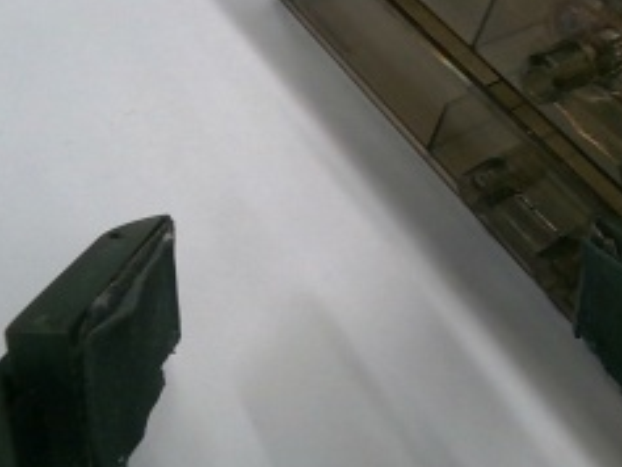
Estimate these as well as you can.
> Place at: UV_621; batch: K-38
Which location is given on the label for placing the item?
UV_621
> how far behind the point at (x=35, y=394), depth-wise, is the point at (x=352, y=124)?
9.9 cm more distance.
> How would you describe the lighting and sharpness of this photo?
The light is dim and soft with faint shadows, and the image is somewhat blurry and grainy.
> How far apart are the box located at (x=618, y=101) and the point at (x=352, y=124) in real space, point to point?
Close to 7.8 cm.
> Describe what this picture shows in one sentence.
Two dark gripper fingers are held over a plain white surface, with a see-through brownish container holding some small items at the upper right.
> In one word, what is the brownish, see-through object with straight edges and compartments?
Box
